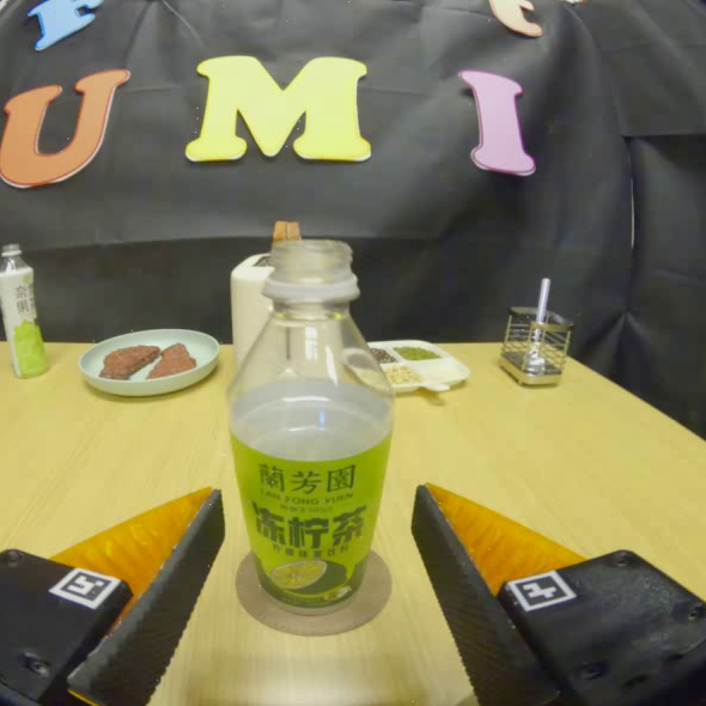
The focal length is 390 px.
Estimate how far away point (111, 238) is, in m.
0.62
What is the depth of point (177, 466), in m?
0.30
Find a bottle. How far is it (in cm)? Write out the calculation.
Pixel: (312, 399)
Edges: (231, 431), (392, 421)
Span in pixels = sqrt((392 - 231)^2 + (431 - 421)^2) = 161 px
Actual span ≈ 5.6 cm
Distance from the camera = focal length * actual span / span in pixels = 390 * 5.6 / 161 = 13.6 cm
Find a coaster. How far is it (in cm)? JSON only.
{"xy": [360, 608], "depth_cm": 16.3}
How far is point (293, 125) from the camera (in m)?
0.61
